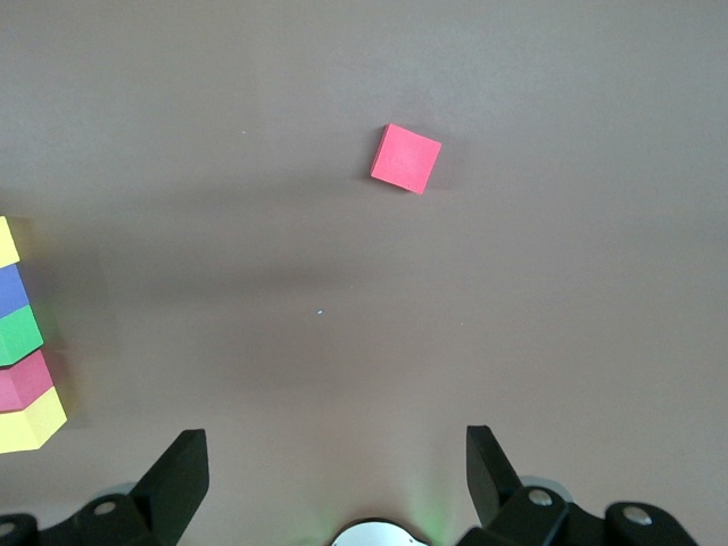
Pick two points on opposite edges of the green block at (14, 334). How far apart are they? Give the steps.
Actual size: about 5.8 cm
Endpoints: (7, 315), (23, 357)
Apparent size = sqrt((23 - 7)^2 + (357 - 315)^2) = 45 px
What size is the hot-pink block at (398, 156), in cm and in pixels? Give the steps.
Actual size: about 6.2 cm
Endpoints: (379, 149), (431, 168)
Apparent size = sqrt((431 - 379)^2 + (168 - 149)^2) = 55 px
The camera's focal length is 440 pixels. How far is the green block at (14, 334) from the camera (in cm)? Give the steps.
Depth = focal length * actual size / apparent size = 440 * 5.8 / 45 = 56.7 cm
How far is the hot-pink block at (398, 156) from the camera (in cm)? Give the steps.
Depth = focal length * actual size / apparent size = 440 * 6.2 / 55 = 49.6 cm
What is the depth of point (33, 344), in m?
0.59
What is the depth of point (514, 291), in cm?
59.3
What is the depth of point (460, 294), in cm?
59.3
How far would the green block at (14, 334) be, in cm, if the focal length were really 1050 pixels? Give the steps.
Depth = focal length * actual size / apparent size = 1050 * 5.8 / 45 = 135.3 cm
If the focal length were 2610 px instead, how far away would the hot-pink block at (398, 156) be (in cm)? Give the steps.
Depth = focal length * actual size / apparent size = 2610 * 6.2 / 55 = 294.2 cm
